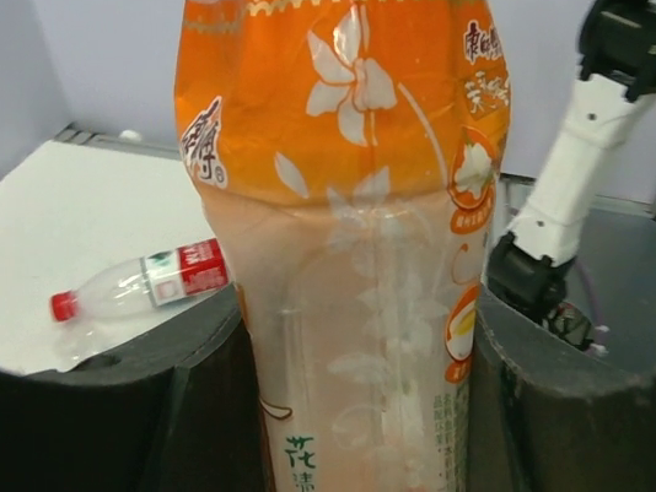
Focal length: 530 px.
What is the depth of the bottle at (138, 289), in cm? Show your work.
Actual size ~ 6.3 cm
Endpoints: (131, 260), (144, 311)
Size in pixels = sqrt((144 - 131)**2 + (311 - 260)**2) = 53 px
Distance from the camera = focal length * actual size / size in pixels = 530 * 6.3 / 53 = 63.0 cm
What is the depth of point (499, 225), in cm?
80.8
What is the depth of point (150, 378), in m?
0.062
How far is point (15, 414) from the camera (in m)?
0.041
